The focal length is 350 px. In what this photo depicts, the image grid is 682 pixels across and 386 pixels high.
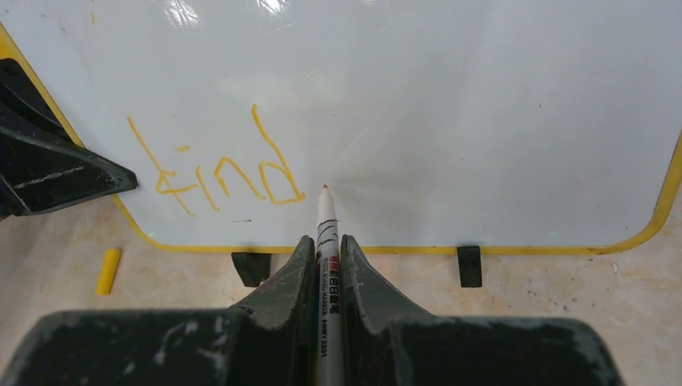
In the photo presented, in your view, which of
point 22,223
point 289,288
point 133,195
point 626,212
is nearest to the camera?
point 289,288

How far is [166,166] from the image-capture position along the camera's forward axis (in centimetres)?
23.3

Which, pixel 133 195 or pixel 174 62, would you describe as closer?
pixel 174 62

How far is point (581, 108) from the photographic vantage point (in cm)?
15.3

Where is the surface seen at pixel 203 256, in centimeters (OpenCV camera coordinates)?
(-12.1, 5.3, 30.3)

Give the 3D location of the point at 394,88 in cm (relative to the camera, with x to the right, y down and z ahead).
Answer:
(2.6, -5.1, 16.7)

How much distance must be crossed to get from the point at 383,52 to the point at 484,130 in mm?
62

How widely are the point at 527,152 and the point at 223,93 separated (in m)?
0.162

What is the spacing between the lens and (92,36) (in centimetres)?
18.9

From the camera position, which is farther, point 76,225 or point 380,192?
point 76,225

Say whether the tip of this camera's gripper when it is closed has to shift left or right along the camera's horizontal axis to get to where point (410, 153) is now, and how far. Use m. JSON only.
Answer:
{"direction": "right", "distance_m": 0.041}

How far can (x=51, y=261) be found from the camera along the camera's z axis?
1.161 feet

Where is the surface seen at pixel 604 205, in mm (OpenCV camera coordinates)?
(135, 5, 176)

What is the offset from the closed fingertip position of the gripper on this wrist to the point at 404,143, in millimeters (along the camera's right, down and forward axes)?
(37, -48, 34)

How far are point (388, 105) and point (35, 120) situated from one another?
0.248 metres

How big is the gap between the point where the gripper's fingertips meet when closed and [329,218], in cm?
1.3

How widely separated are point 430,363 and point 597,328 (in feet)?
0.781

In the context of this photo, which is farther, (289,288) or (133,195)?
(133,195)

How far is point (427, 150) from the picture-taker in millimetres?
182

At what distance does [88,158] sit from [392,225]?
0.694ft

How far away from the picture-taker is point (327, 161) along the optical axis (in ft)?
0.657

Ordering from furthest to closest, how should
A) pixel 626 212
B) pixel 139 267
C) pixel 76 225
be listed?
1. pixel 76 225
2. pixel 139 267
3. pixel 626 212

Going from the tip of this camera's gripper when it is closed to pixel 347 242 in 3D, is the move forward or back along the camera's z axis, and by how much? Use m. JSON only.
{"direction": "back", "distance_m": 0.021}

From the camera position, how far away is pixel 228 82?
18.7cm

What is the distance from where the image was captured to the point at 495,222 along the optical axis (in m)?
0.197

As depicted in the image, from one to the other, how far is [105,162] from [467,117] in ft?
0.777

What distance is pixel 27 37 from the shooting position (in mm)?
199
